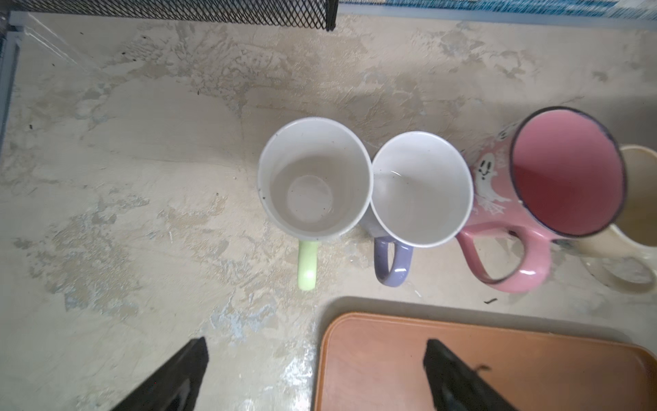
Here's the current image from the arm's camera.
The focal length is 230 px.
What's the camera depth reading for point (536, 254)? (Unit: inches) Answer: 6.1 inches
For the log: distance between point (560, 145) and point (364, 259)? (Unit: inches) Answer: 7.4 inches
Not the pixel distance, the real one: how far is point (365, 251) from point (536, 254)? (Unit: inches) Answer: 5.5 inches
